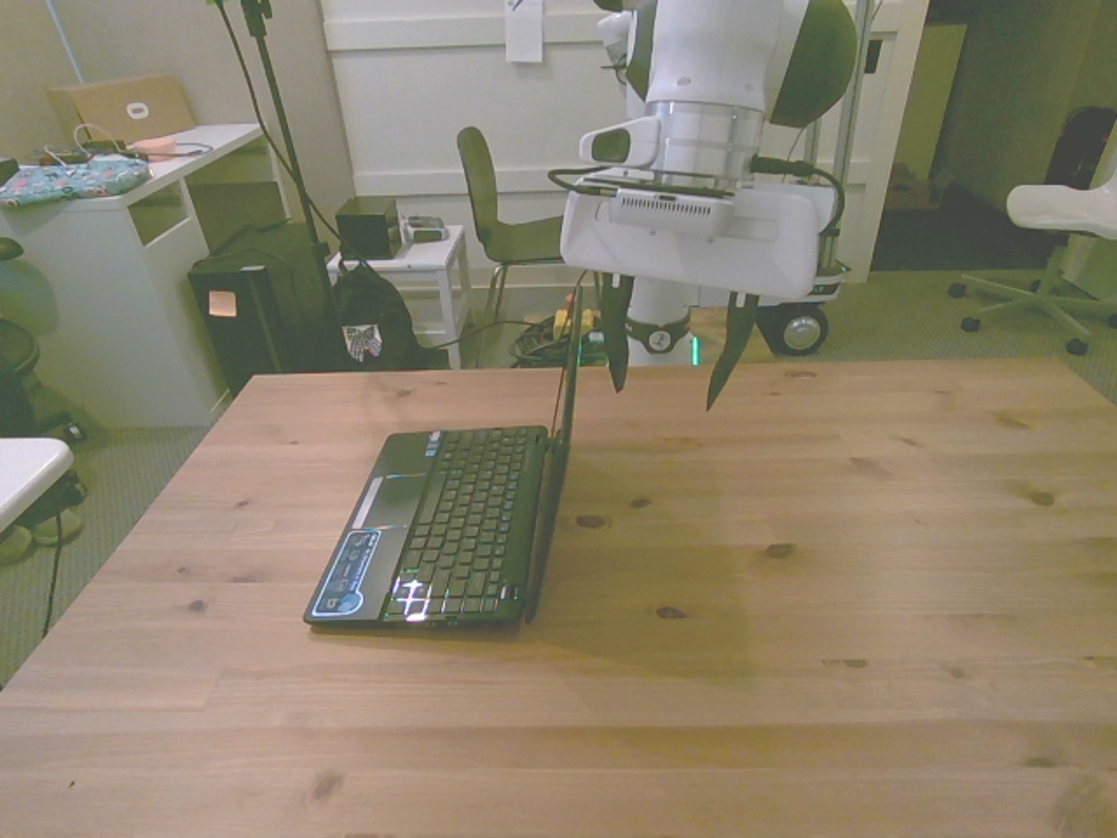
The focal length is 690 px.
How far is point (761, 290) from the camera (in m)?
0.51
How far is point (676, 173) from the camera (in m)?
0.48
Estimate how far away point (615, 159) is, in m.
0.50
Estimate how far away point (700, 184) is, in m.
0.49
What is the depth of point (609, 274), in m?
0.55
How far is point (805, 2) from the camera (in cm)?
52.3
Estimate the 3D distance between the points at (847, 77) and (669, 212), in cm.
18.6
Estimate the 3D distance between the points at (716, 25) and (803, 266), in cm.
16.8
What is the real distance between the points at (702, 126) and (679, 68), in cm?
4.2
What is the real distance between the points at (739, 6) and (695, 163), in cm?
9.7
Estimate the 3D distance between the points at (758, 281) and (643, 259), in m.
0.09
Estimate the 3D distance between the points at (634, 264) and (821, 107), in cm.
19.9
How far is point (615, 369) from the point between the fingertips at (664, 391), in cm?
4.5
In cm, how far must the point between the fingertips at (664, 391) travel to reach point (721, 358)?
6.0
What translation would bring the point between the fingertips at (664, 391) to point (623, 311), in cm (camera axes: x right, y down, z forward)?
-3.5, -6.5, -1.6
